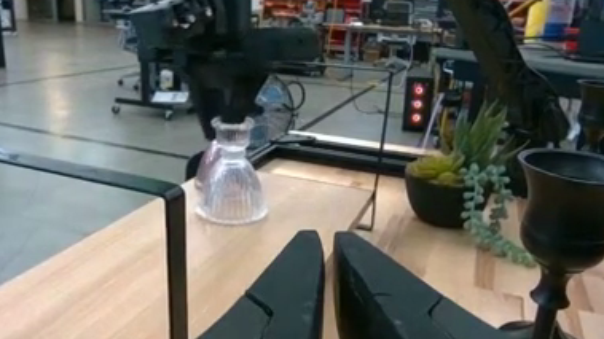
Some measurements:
whats closer to the camera point (96, 131) or point (571, 69)
point (571, 69)
Which one is more in the foreground, point (177, 250) or point (419, 94)?
point (177, 250)
If I'm looking through this camera, how far away is point (243, 229) in cm? Digits only.
46.6
If I'm looking through this camera, how far away is point (392, 190) in cm? Digits only.
75.0
